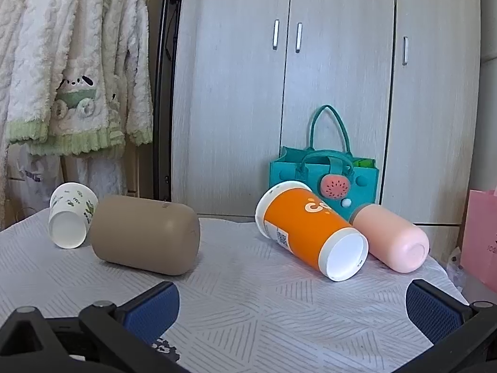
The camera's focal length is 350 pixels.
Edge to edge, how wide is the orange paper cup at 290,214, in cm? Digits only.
6.7
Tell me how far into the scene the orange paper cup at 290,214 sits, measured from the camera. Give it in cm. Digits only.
40.8
